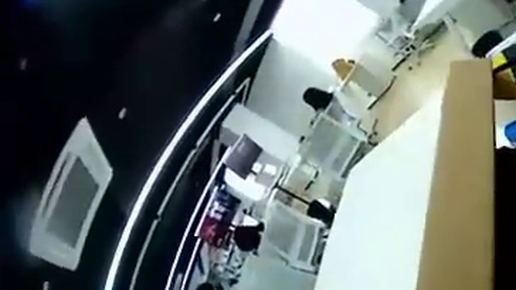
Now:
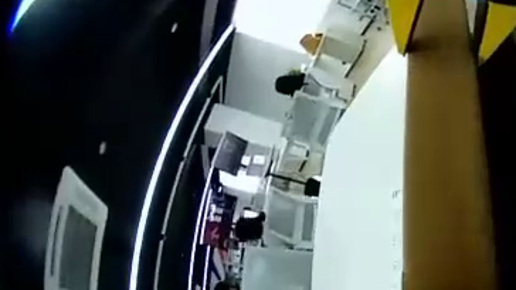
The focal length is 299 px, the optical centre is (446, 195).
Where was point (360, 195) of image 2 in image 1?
[382, 235]
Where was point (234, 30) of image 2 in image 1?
[271, 36]
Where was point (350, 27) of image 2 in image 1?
[383, 60]
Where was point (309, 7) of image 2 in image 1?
[347, 32]
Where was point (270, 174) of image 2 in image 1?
[277, 187]
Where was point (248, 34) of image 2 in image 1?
[284, 44]
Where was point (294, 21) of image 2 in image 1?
[330, 42]
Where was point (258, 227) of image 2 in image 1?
[256, 235]
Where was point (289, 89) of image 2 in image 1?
[318, 106]
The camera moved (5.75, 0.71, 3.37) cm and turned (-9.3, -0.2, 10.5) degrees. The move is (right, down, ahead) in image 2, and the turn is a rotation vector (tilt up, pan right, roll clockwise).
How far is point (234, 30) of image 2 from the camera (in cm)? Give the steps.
In image 1: (271, 36)
Lens distortion: too large to triangulate
Depth by eye ≈ 376.9 cm
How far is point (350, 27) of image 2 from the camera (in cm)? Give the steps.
In image 1: (383, 60)
Lens distortion: too large to triangulate
Depth by eye ≈ 407.8 cm
